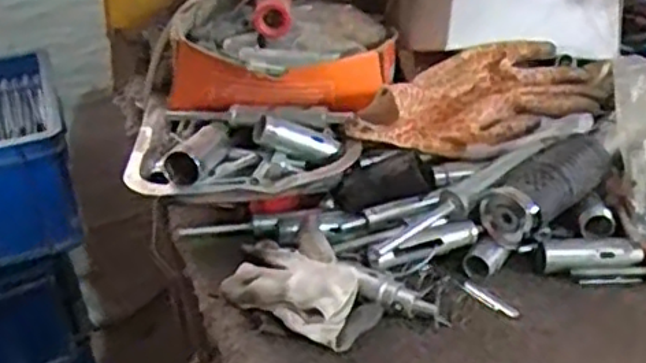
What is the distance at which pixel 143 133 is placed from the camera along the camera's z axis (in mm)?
635

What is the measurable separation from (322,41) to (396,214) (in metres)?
0.169

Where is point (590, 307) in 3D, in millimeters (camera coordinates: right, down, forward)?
(183, 86, 529)

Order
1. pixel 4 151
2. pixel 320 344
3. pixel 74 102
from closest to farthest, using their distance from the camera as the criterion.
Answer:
pixel 320 344, pixel 4 151, pixel 74 102

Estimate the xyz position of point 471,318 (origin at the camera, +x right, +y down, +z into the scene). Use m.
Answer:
(0.098, 0.091, 0.510)

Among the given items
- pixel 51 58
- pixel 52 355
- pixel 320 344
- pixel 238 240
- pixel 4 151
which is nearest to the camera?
pixel 320 344

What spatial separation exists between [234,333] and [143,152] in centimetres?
20.2

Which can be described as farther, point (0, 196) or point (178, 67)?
point (0, 196)

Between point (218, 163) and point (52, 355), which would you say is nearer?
point (218, 163)

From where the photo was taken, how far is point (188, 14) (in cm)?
68.3

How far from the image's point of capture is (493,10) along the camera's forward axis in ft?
2.090

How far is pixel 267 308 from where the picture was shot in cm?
49.5

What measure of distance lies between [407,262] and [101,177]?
2.720 ft

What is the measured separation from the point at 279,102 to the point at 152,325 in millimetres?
946

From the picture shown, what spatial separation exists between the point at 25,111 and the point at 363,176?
1.968ft

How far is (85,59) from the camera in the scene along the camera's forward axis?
3.666 feet

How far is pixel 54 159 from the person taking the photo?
79.3cm

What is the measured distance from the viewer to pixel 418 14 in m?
0.681

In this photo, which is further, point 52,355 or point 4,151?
point 52,355

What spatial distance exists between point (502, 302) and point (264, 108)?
22.8 centimetres

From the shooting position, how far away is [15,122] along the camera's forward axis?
0.999 m

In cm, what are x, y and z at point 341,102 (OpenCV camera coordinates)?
(1.5, -6.4, 61.8)

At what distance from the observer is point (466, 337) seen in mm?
494
